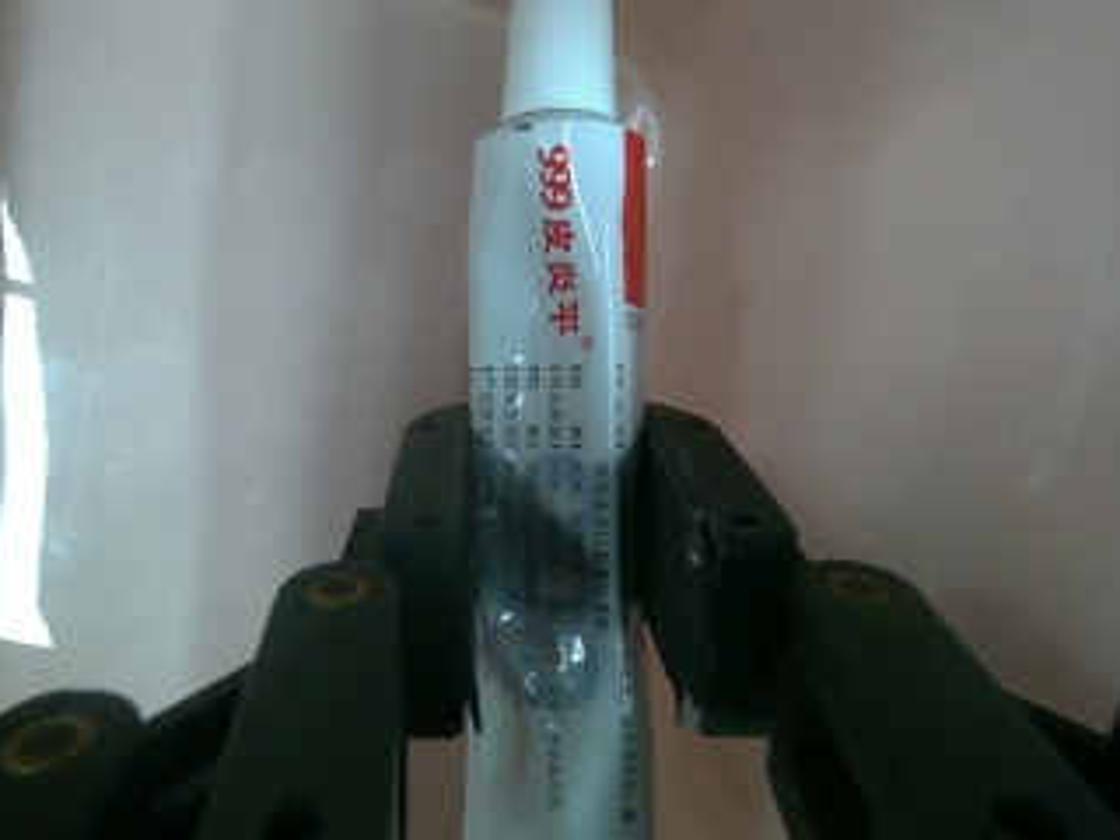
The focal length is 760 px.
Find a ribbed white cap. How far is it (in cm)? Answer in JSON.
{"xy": [561, 71], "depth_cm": 9.5}
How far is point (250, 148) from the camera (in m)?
0.14
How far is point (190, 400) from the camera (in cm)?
14.6
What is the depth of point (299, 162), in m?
0.14
